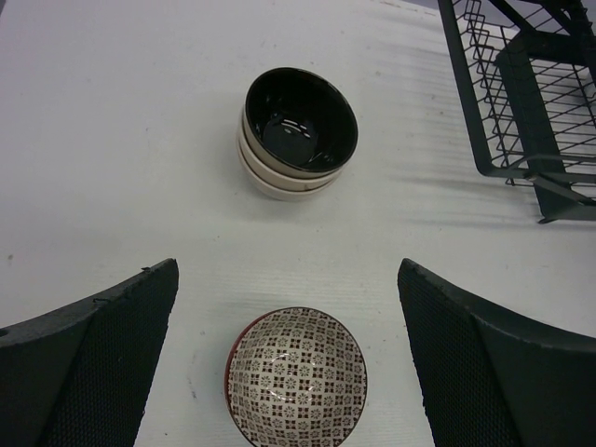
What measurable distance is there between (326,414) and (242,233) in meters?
0.198

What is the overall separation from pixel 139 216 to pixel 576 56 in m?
0.640

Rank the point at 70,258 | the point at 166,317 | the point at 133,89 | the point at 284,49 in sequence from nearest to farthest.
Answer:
the point at 166,317 → the point at 70,258 → the point at 133,89 → the point at 284,49

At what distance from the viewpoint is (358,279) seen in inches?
16.35

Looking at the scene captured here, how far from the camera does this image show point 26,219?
349mm

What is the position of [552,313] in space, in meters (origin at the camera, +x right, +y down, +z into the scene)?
(0.326, 0.114, 0.470)

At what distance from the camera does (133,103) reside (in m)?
0.416

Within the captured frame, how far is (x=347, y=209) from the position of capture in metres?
0.441

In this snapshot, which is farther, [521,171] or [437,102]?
[437,102]

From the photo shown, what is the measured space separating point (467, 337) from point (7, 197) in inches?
16.80

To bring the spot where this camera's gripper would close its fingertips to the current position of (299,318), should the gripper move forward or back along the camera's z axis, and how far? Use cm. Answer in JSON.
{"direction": "forward", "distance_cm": 17.7}

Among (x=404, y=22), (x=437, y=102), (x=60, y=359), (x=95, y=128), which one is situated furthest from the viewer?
(x=404, y=22)

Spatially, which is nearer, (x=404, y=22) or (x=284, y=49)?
(x=284, y=49)

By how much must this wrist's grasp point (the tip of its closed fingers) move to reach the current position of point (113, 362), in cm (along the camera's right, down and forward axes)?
(-4.5, 1.4, -4.8)

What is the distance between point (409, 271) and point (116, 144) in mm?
373

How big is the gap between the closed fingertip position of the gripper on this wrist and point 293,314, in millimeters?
178

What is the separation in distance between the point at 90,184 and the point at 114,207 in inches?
1.36

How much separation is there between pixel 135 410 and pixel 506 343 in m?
0.108

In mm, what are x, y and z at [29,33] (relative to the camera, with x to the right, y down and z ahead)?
(-315, -222, 413)

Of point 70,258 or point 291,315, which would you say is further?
point 70,258

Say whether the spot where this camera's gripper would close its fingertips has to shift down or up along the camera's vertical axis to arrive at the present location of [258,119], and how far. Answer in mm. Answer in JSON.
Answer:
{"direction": "up", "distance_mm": 130}

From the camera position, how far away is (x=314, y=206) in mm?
431

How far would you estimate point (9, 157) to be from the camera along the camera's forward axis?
36.4 centimetres

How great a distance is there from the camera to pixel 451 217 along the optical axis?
0.477 m

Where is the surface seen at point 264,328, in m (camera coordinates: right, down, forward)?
(-0.034, 0.089, 0.317)

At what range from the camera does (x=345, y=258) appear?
42.0 centimetres

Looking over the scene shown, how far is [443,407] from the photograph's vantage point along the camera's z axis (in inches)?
4.03
